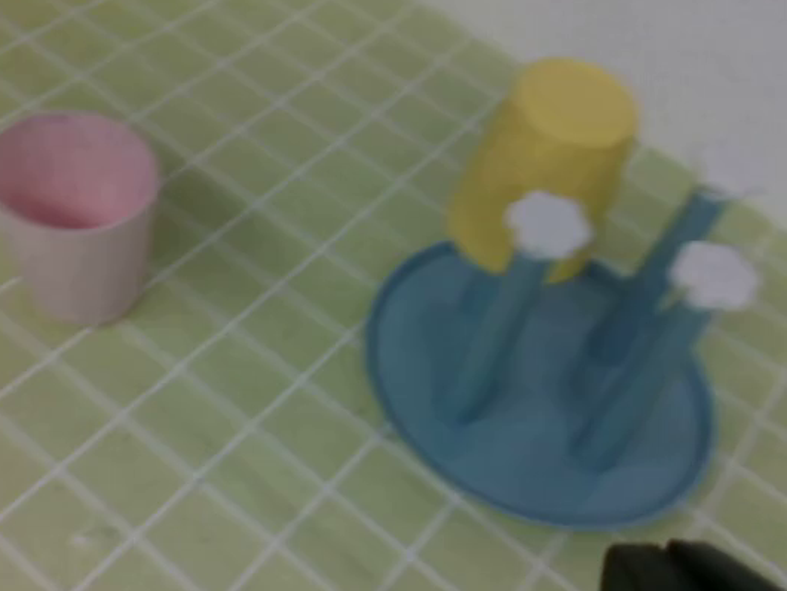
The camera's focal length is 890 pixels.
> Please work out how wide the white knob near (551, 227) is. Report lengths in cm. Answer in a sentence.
For the white knob near (551, 227), the width is 3.2 cm.
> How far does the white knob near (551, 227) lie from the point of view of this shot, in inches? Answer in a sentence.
The range from the camera to the white knob near (551, 227) is 14.1 in.
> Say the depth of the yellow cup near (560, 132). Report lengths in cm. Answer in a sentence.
In this image, the depth of the yellow cup near (560, 132) is roughly 39.4 cm.
